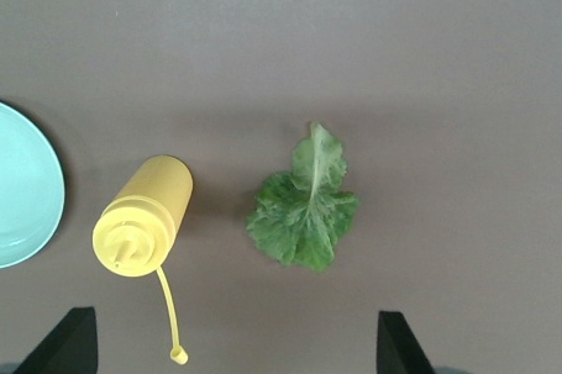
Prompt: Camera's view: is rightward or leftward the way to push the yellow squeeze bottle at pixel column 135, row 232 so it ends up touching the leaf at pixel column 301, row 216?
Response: rightward

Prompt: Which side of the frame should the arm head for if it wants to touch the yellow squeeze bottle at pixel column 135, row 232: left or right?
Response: left

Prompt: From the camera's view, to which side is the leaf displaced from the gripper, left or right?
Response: right

